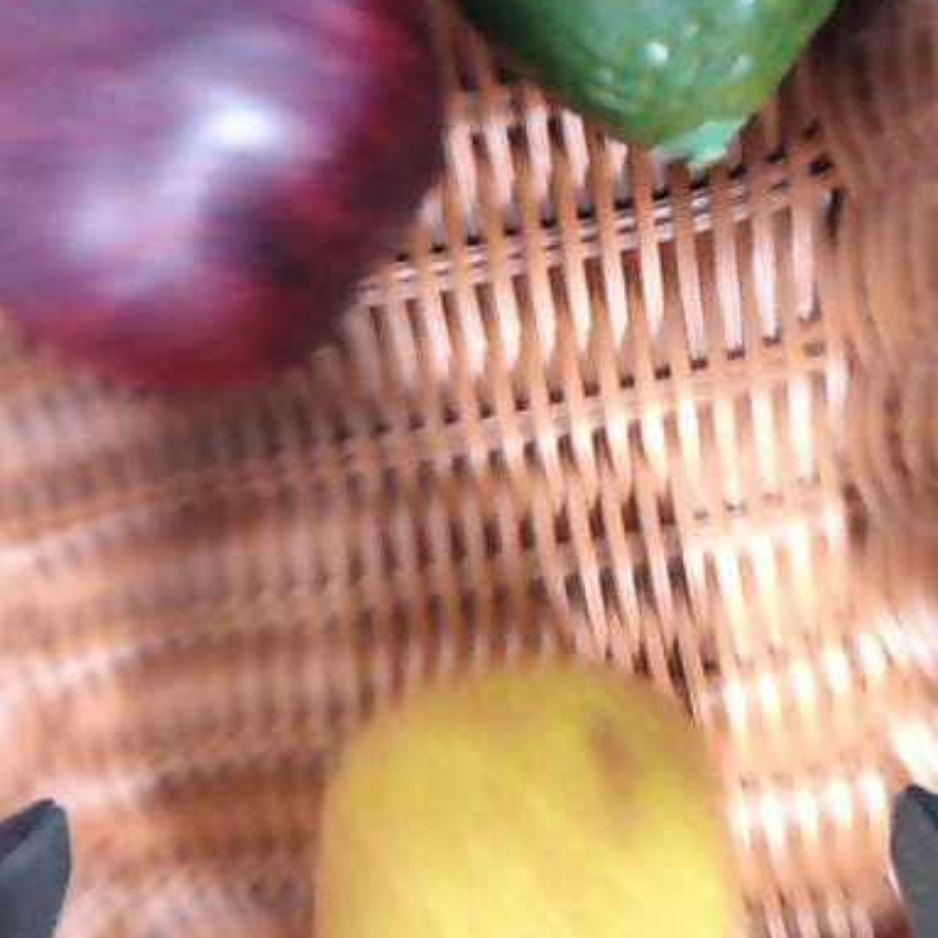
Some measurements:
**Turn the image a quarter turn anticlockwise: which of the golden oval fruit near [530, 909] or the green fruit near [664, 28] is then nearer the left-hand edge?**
The green fruit

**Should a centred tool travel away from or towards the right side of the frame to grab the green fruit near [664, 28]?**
Towards

